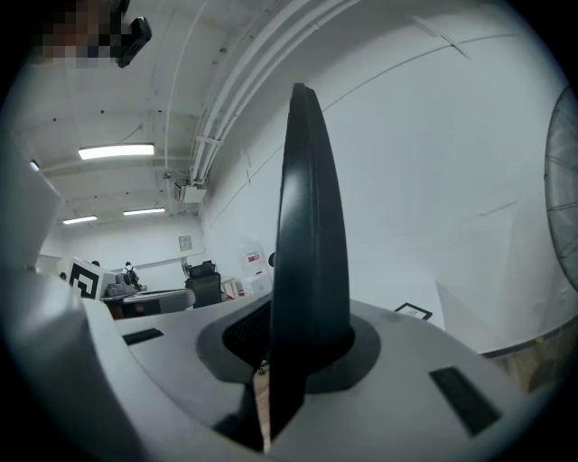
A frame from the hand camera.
[INFO] the surface at (337, 133) depth estimate (m): 0.8
[INFO] the surface at (199, 292) observed depth (m): 1.5
[INFO] depth of the surface at (175, 221) (m): 4.3
